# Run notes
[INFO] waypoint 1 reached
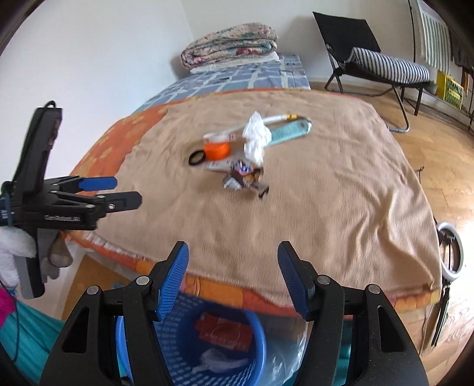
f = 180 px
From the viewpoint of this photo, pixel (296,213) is 224 millimeters away.
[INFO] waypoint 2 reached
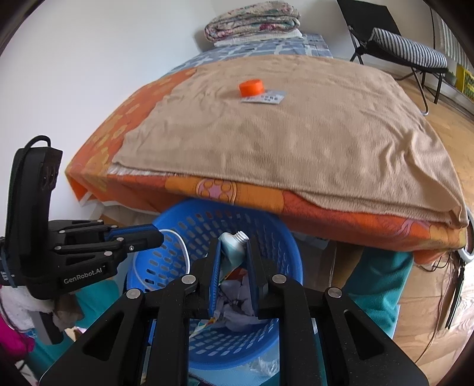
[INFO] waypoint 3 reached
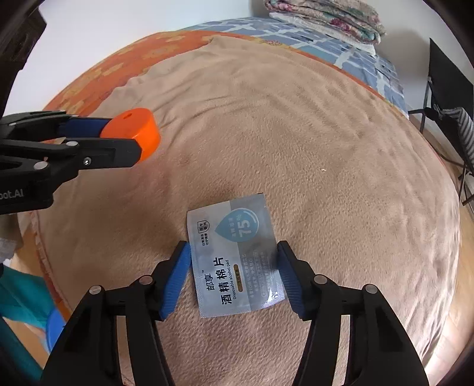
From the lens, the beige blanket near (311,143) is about 165 millimeters away.
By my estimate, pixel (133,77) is 235 millimeters from the camera.
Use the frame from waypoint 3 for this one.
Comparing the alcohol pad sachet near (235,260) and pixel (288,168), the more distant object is pixel (288,168).
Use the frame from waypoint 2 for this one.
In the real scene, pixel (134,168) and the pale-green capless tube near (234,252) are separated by 268 millimeters, point to point.
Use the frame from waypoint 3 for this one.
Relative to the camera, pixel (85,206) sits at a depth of 137 millimeters.
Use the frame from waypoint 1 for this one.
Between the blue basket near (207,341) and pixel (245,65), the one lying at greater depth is pixel (245,65).
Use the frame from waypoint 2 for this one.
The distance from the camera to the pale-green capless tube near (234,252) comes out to 113 millimeters.
